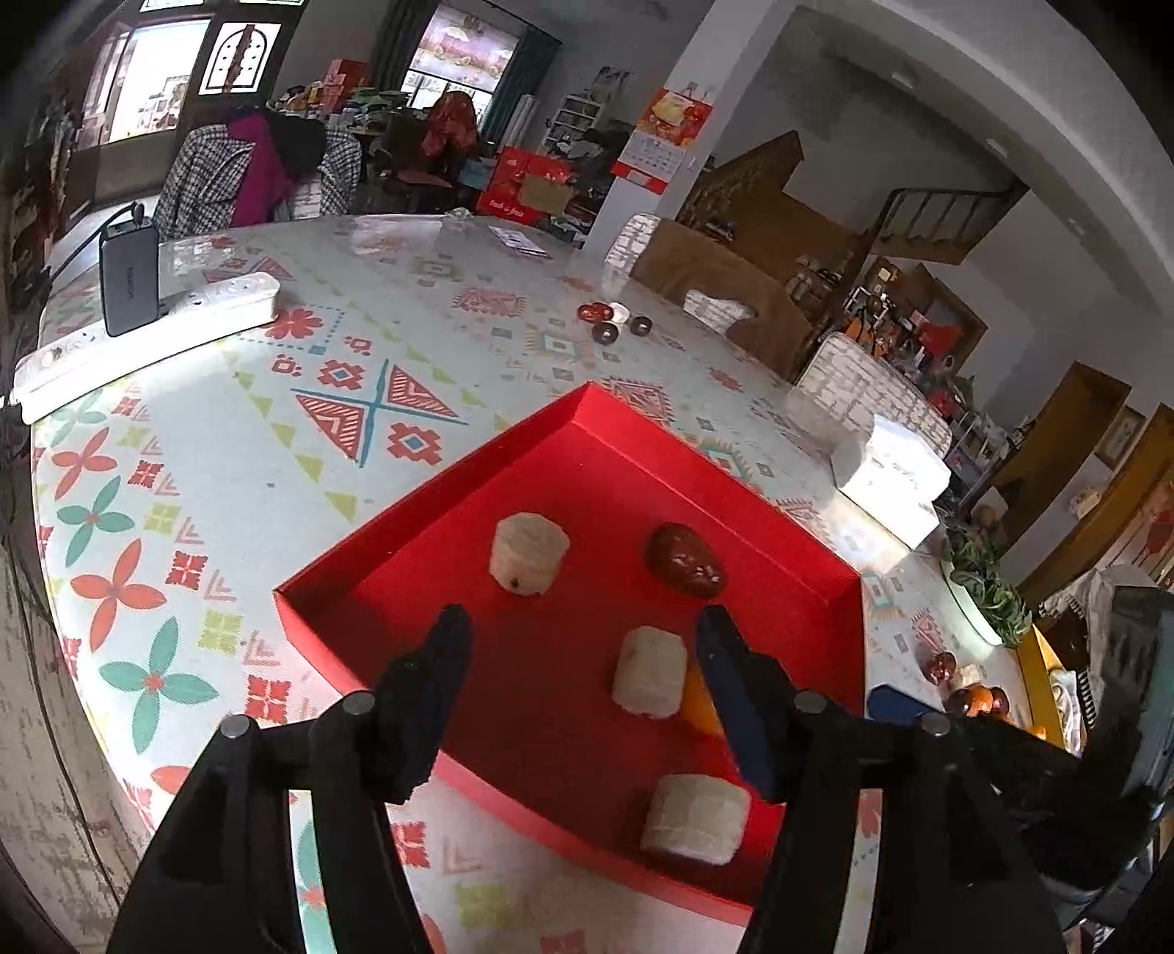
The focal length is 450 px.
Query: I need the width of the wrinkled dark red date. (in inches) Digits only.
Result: 1.1
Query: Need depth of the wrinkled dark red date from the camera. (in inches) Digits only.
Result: 8.6
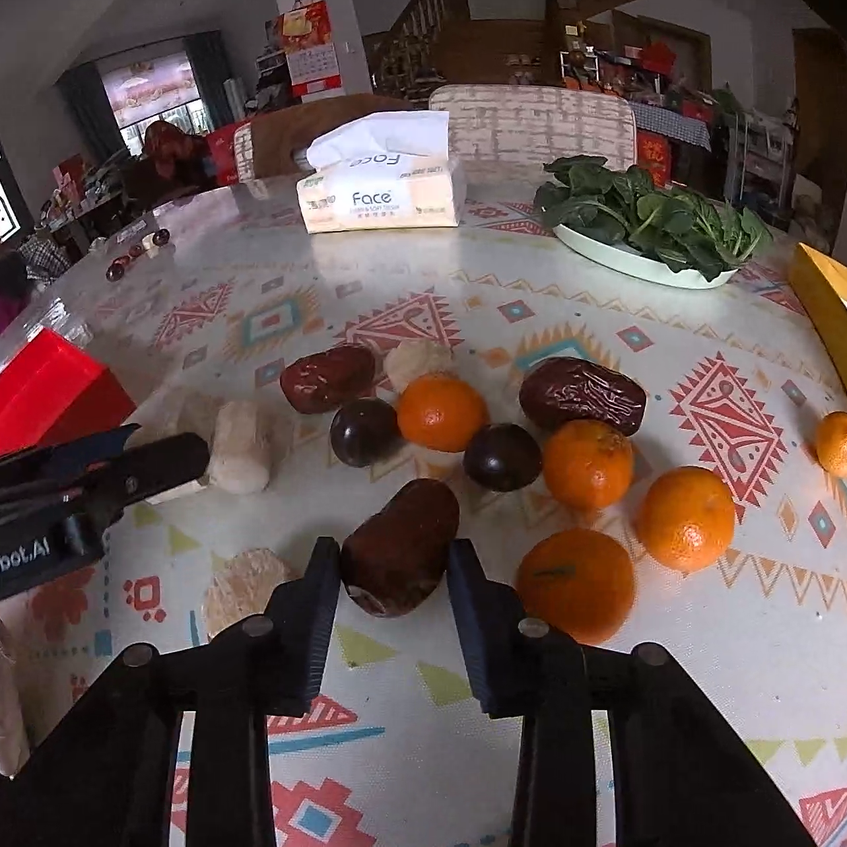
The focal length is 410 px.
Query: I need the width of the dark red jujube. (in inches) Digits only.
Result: 1.1
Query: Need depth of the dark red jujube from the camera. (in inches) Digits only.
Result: 4.4
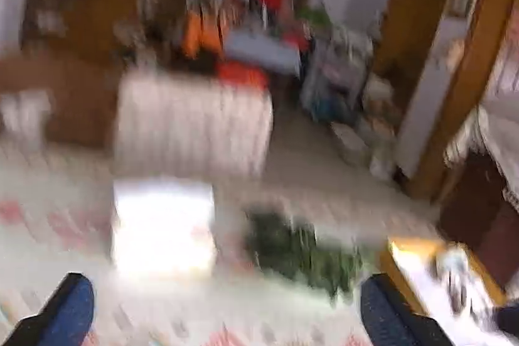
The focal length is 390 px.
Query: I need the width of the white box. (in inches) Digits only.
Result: 5.6
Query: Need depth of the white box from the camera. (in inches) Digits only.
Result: 20.1
